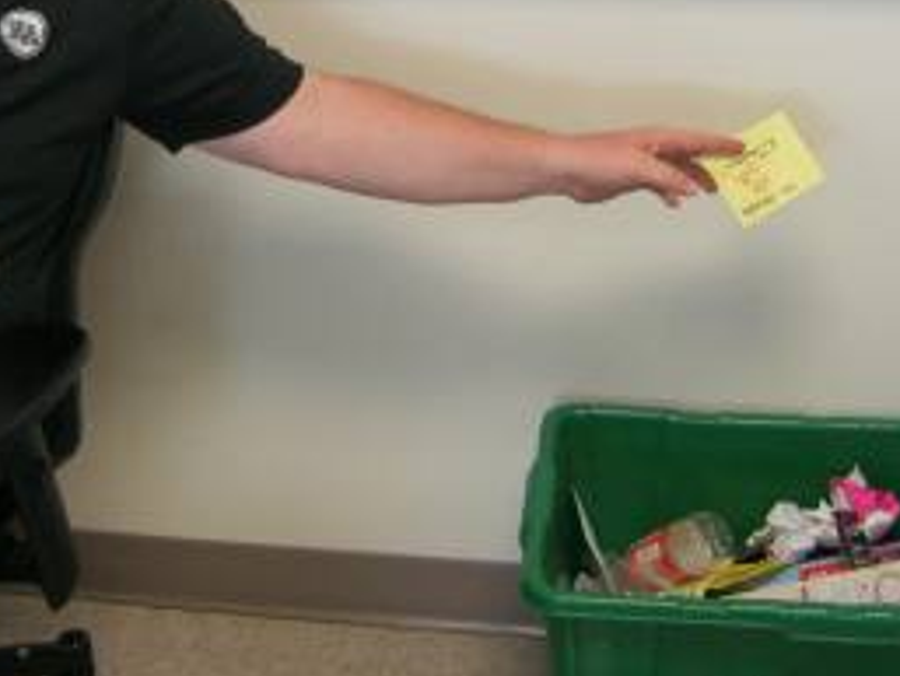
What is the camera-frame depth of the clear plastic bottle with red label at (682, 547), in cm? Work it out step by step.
Edge pixels: (618, 581), (730, 530)
Actual size across the view: about 14.5 cm
Size in the image = sqrt((730 - 618)^2 + (581 - 530)^2) = 123 px
Focal length: about 1570 px
Distance from the camera = focal length * actual size / size in the image = 1570 * 14.5 / 123 = 185.1 cm
